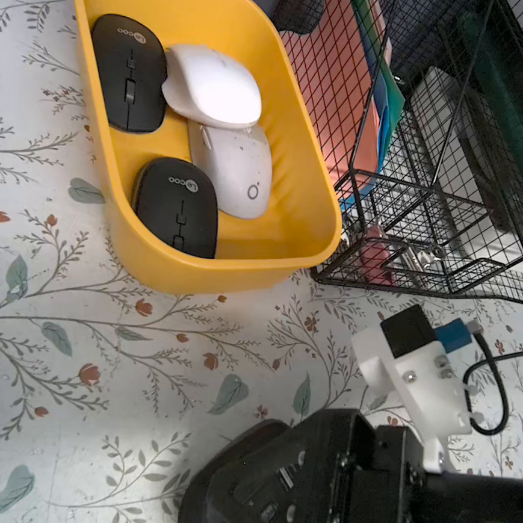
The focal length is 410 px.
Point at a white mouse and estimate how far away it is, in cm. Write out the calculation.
Pixel: (210, 89)
Opposite edges: (167, 78), (260, 95)
Apparent size = √((260 - 167)² + (95 - 78)²) = 95 px
True size ≈ 6.8 cm
Distance from the camera = focal length × true size / apparent size = 410 × 6.8 / 95 = 29.3 cm
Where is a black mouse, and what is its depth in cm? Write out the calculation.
Pixel: (126, 47)
Opposite edges: (122, 16), (144, 132)
Apparent size = √((144 - 122)² + (132 - 16)²) = 118 px
True size ≈ 8.4 cm
Distance from the camera = focal length × true size / apparent size = 410 × 8.4 / 118 = 29.2 cm
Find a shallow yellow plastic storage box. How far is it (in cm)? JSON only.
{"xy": [191, 7], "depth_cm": 33.3}
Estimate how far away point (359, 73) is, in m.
0.318
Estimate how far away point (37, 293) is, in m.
0.238
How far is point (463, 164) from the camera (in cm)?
47.4
